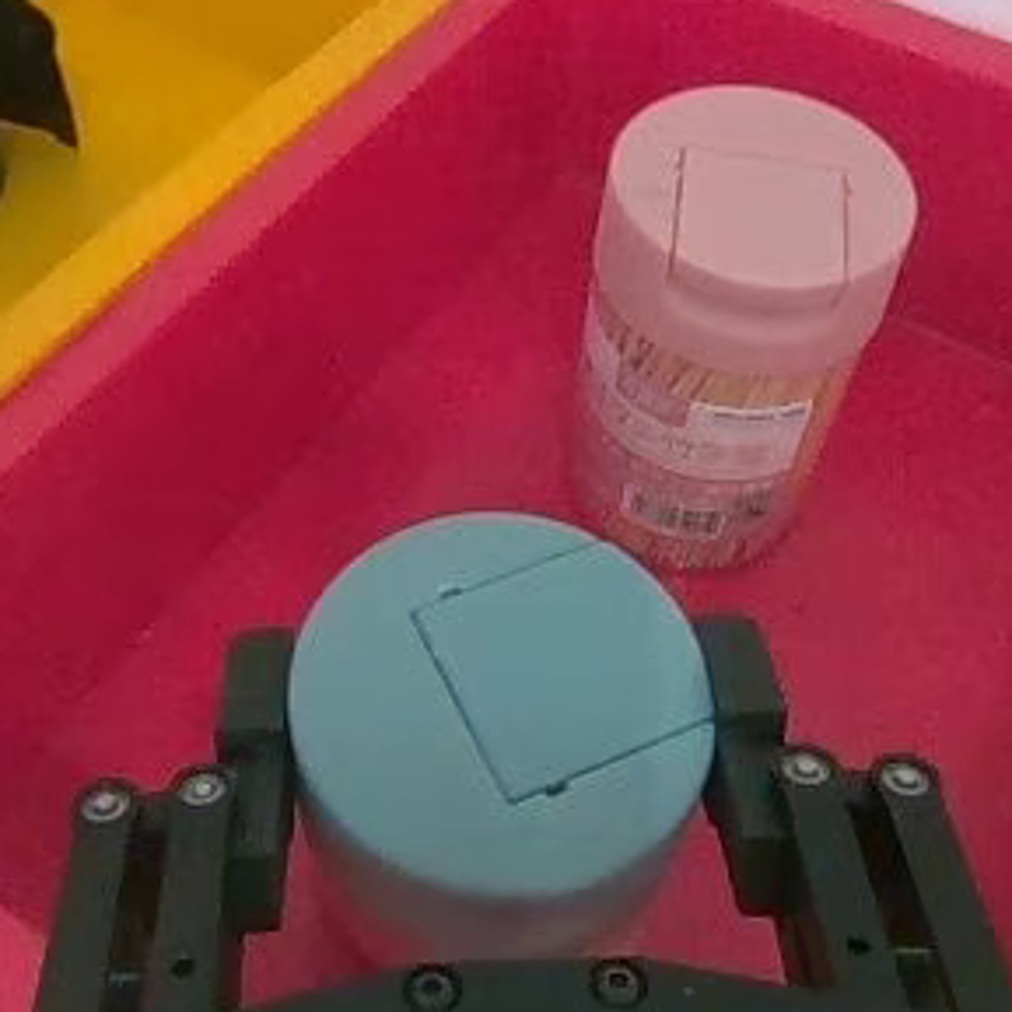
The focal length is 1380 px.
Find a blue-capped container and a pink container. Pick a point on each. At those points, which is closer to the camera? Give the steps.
Blue-capped container: at (488, 653), depth ≈ 15.7 cm
Pink container: at (733, 320), depth ≈ 21.3 cm
Comparison: 15.7 < 21.3
Answer: blue-capped container
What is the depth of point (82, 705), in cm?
24.0
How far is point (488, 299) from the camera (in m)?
0.310
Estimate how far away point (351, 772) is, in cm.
15.0
